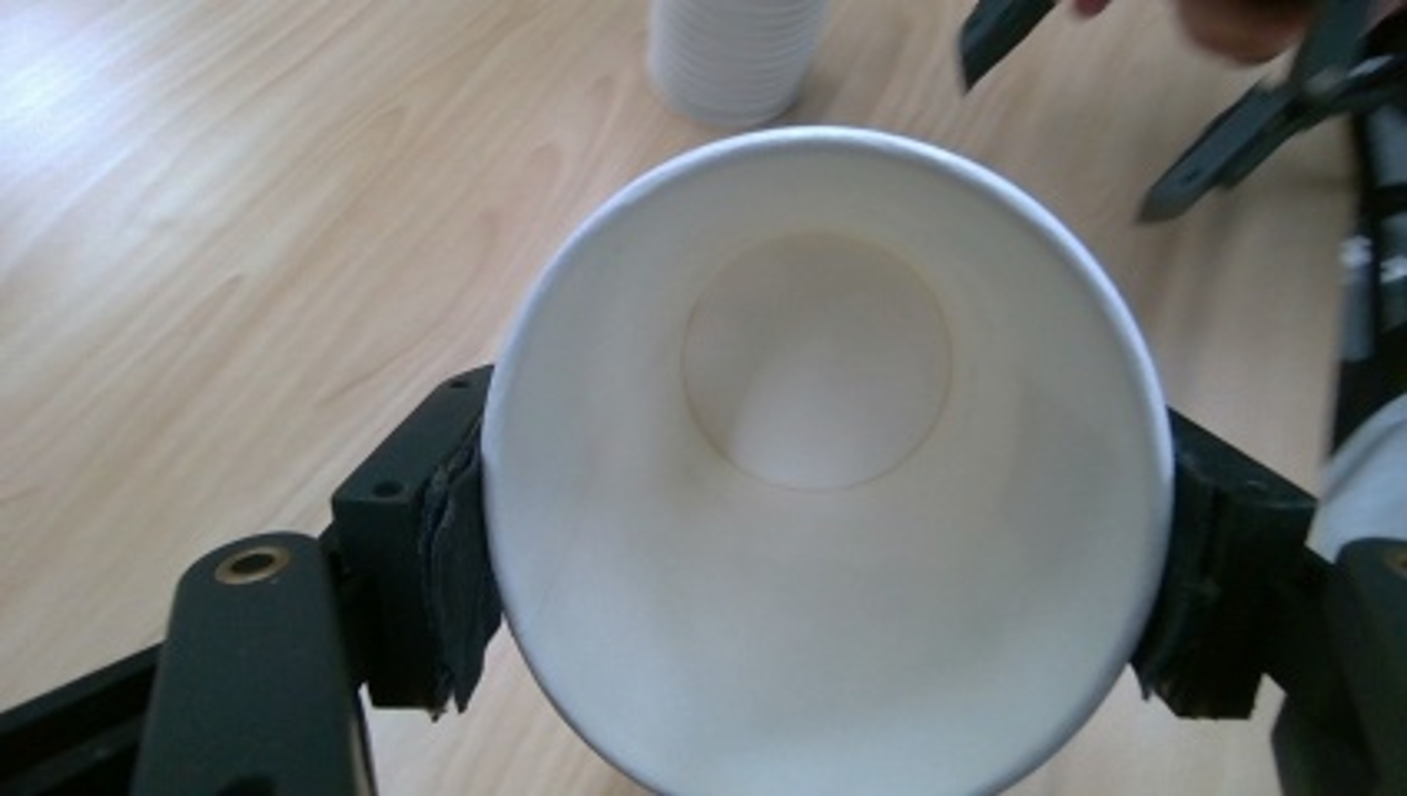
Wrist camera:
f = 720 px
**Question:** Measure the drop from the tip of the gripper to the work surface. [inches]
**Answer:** Approximately 5.5 inches.

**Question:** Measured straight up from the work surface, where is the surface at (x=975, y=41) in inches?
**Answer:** Approximately 3.8 inches.

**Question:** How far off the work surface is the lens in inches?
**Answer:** Approximately 9.6 inches.

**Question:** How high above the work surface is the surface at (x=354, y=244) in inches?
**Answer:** Approximately 0.0 inches.

